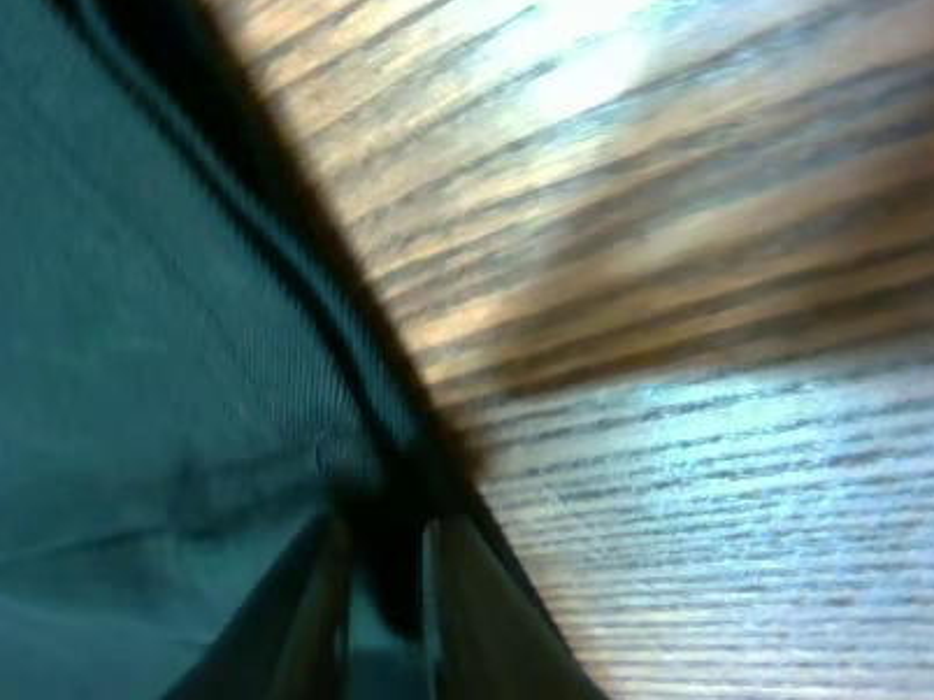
Within 3.6 cm, is the end effector aimed at the black garment at 26,384? (Y/N)
=> N
How far should the end effector advance along its axis to be level with the black garment at 26,384, in cm? Round it.
=> About 6 cm, forward only.
